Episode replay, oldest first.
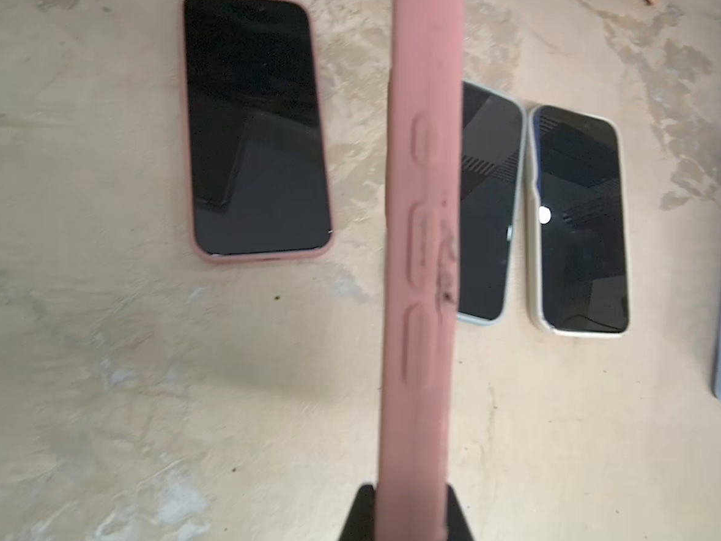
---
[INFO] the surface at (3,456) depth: 19 cm
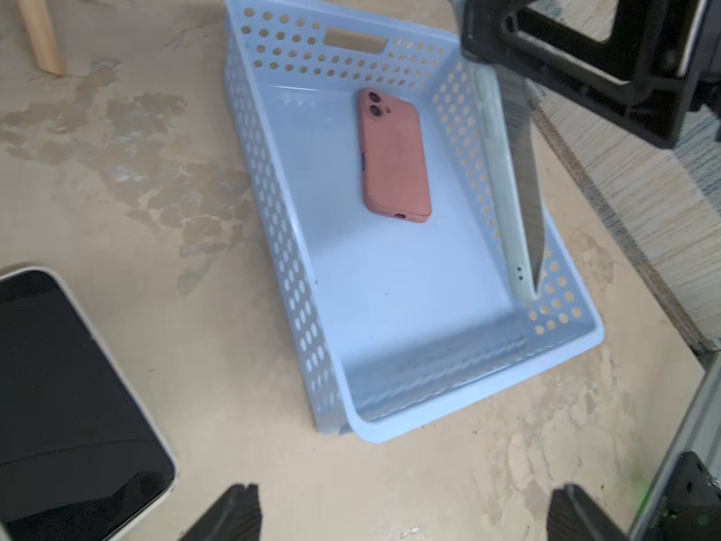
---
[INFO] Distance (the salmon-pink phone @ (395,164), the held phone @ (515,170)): 27 cm
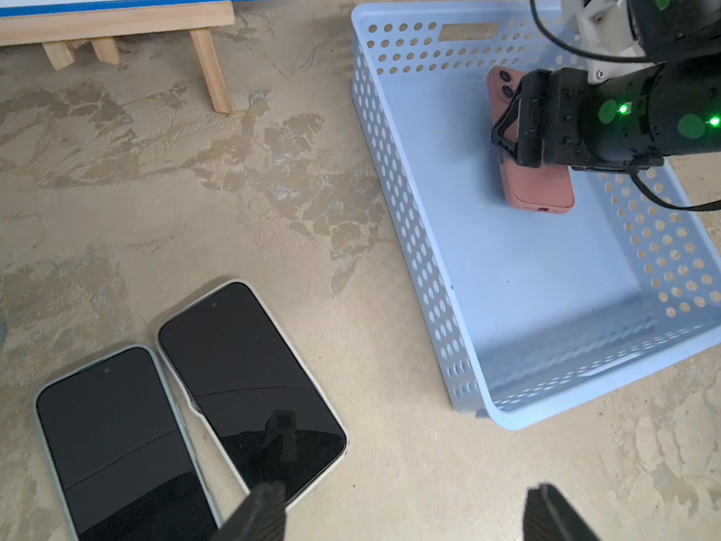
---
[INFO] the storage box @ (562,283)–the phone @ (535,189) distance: 9 cm
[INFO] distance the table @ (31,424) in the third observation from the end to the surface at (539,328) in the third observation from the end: 26 cm
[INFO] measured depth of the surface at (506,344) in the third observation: 34 cm
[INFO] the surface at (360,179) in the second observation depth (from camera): 40 cm
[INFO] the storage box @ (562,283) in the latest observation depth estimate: 37 cm
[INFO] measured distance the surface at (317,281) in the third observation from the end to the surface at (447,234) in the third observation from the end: 17 cm
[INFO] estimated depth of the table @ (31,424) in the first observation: 19 cm
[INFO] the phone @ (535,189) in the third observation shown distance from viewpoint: 36 cm
